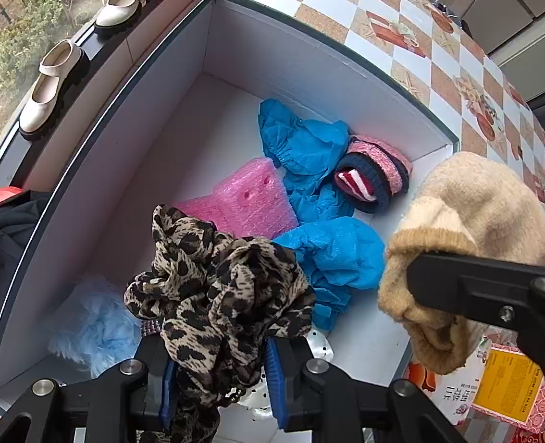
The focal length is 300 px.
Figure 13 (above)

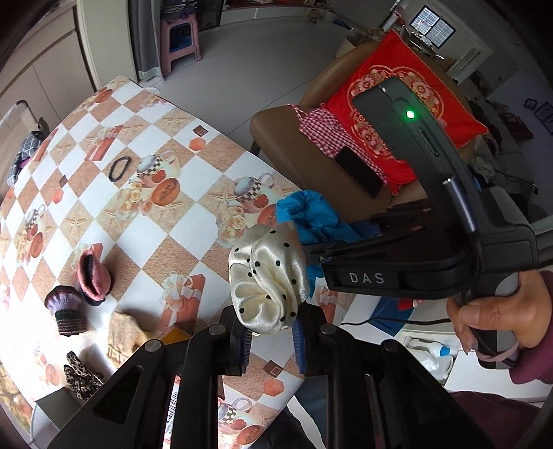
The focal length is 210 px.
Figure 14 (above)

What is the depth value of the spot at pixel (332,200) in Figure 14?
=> Around 51.5 centimetres.
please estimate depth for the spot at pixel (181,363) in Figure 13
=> Around 7.6 centimetres.
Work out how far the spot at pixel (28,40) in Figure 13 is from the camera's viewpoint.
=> Around 109.2 centimetres.
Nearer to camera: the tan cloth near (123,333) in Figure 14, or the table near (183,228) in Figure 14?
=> The tan cloth.
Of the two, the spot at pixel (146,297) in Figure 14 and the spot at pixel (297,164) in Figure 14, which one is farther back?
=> The spot at pixel (297,164) in Figure 14.
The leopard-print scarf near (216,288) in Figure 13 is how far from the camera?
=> Around 8.7 centimetres.
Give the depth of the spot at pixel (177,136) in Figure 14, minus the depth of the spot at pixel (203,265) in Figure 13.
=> 23.7 centimetres.
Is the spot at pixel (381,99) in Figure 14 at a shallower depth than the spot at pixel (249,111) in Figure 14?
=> Yes.
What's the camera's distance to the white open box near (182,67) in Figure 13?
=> Around 18.1 centimetres.
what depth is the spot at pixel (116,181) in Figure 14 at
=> Around 28.3 centimetres.
